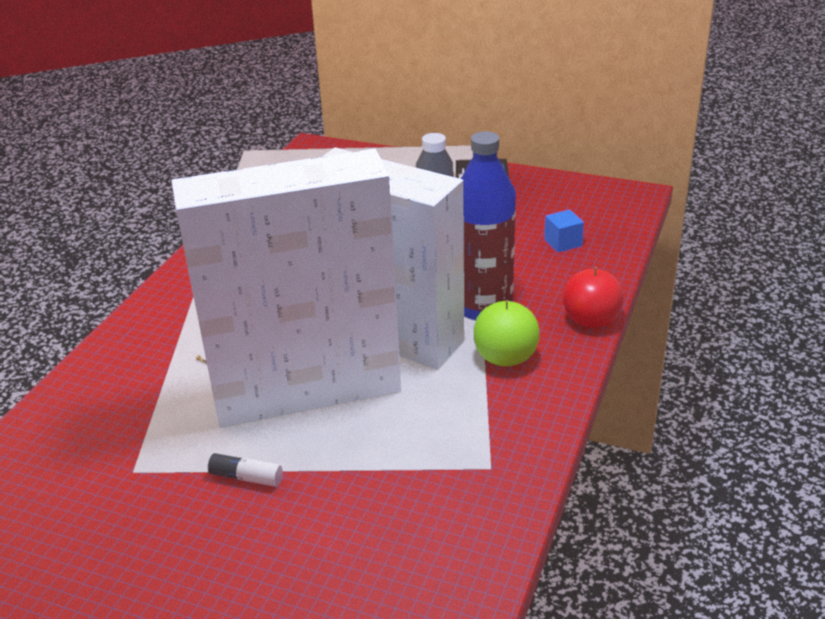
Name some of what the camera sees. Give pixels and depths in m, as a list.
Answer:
- cube (564, 230): 1.277 m
- box (293, 283): 0.968 m

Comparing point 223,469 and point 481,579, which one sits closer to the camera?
point 481,579

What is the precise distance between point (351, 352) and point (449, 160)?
38.2 cm

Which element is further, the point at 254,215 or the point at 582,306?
the point at 582,306

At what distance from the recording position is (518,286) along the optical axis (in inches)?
48.58

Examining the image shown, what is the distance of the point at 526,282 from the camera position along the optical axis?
124.1cm

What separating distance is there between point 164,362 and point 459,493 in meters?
0.387

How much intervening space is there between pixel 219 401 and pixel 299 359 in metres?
0.092

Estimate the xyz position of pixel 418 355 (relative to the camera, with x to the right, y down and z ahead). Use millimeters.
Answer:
(6, 51, 1113)

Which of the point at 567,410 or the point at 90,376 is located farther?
the point at 90,376

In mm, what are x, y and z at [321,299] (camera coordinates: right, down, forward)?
(-89, -10, 987)

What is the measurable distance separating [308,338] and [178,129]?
2.211m

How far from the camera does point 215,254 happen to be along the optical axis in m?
0.928

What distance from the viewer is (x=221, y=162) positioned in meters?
2.871

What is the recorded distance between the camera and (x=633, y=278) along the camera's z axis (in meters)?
1.240

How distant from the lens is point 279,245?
94.0 centimetres

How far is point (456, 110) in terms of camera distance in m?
1.603

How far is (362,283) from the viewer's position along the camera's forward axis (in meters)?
0.989
